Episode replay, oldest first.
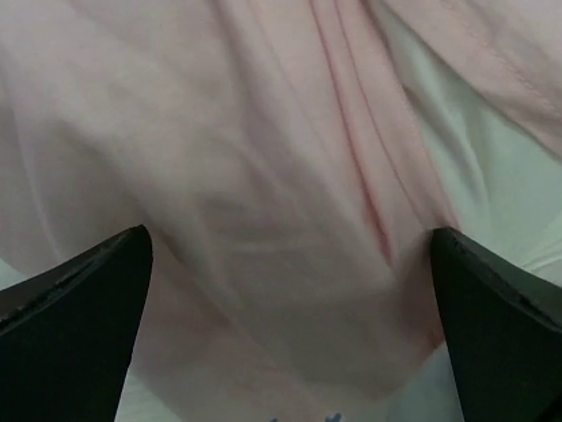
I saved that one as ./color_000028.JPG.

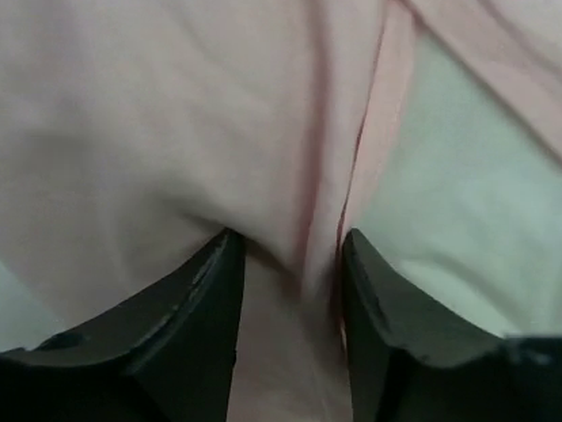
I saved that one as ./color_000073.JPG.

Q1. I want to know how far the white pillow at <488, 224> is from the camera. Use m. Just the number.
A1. 0.150

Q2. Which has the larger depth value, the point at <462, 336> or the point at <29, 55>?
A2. point at <29, 55>

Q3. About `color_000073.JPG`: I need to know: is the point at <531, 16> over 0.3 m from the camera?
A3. Nope

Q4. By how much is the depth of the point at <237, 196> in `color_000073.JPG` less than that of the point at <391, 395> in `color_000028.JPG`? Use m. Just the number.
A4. 0.033

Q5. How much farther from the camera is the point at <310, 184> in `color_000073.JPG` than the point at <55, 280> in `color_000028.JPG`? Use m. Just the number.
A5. 0.033

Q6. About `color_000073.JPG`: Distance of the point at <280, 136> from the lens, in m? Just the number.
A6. 0.135

